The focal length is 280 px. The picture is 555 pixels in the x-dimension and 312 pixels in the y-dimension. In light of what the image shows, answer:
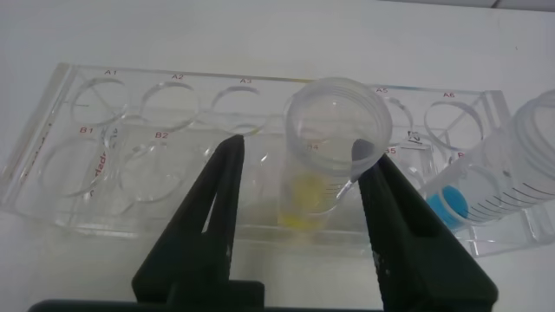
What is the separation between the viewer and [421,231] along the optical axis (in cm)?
9.0

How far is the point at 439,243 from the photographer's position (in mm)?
84

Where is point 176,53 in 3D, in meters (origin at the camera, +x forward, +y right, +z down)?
(0.257, -0.091, -0.097)

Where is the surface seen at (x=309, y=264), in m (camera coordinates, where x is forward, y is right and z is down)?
(0.179, 0.021, 0.067)

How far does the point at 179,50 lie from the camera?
25.8 centimetres

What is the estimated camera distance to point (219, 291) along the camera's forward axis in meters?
0.073

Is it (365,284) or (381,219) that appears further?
(365,284)

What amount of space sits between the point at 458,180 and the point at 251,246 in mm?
123

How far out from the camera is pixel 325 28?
275mm

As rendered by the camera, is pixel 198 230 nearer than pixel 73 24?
Yes

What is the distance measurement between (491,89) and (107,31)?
1.173ft

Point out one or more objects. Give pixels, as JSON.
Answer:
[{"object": "clear rack", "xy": [114, 130]}]

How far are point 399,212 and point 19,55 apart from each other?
0.333 m

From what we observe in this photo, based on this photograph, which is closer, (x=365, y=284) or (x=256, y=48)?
(x=365, y=284)

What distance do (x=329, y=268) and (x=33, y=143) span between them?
237 millimetres

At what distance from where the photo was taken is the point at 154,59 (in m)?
0.253

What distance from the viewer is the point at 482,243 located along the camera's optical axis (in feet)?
0.609

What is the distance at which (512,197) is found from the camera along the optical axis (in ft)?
0.332
